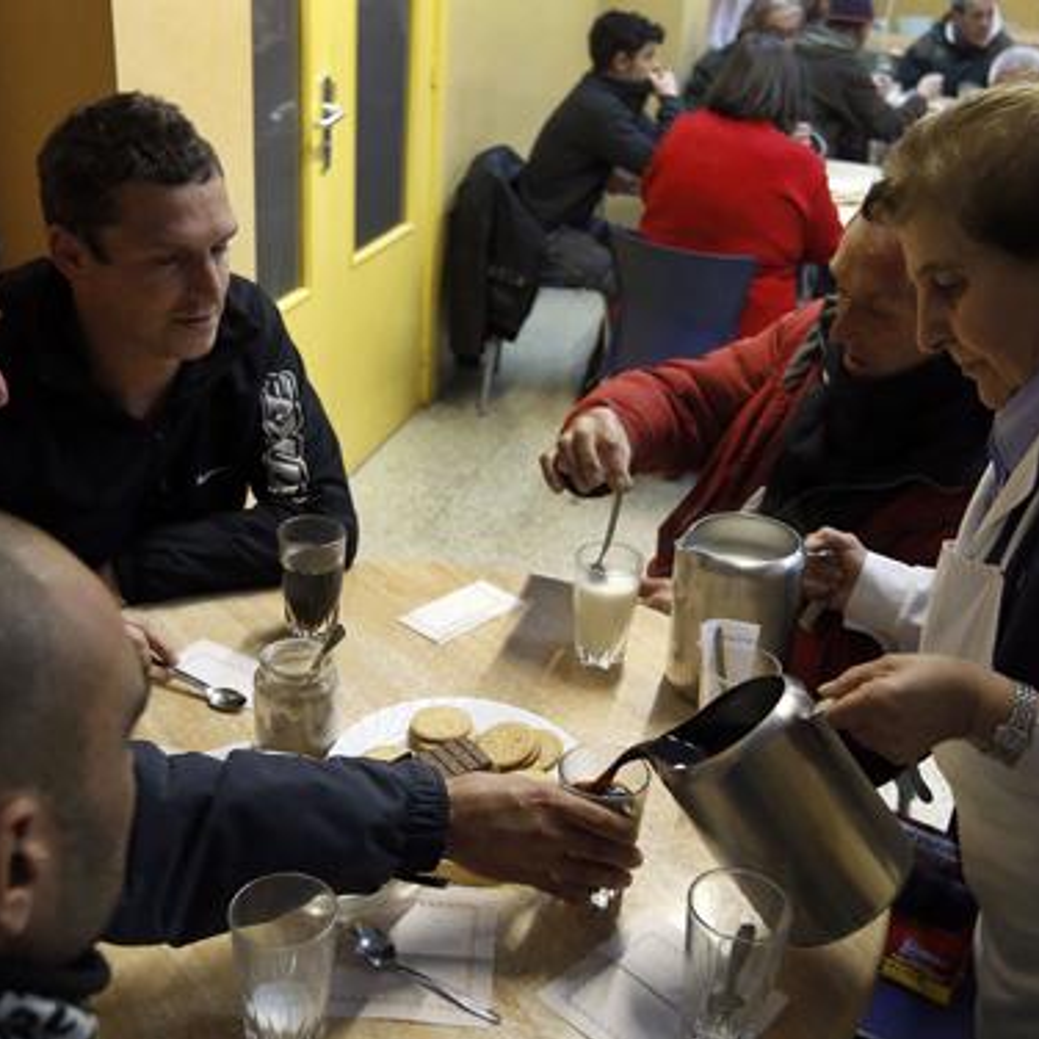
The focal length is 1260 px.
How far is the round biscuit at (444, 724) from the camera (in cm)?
139.5
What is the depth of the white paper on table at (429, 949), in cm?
111.5
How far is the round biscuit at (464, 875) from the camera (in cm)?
119.1
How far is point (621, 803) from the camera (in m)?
1.193
